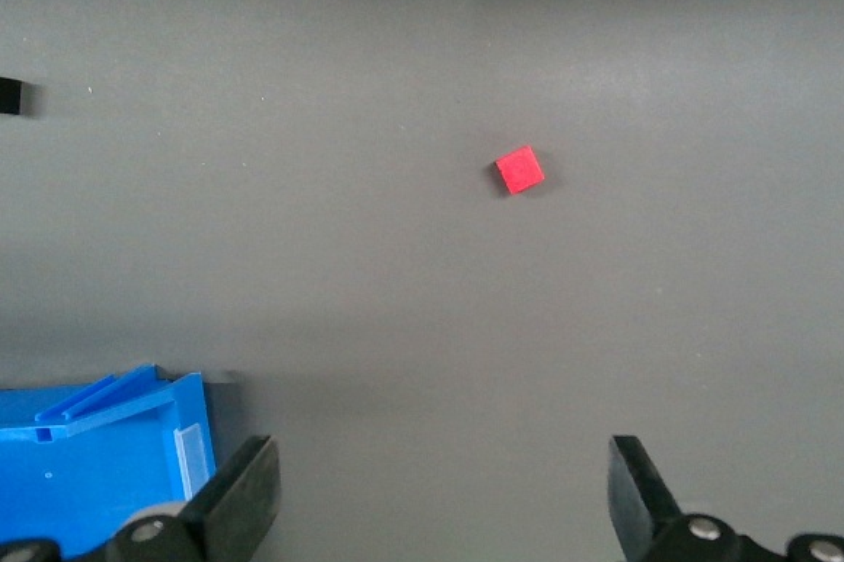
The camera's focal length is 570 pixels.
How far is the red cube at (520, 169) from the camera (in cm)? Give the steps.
Physical span ≈ 3.8 cm
Edge pixels: (502, 178), (538, 161)
Span in pixels = sqrt((538 - 502)^2 + (178 - 161)^2) = 40 px
Distance = focal length * physical span / span in pixels = 570 * 3.8 / 40 = 54.1 cm
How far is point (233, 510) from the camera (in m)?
0.12
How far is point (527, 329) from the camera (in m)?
0.61
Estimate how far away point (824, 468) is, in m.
0.63
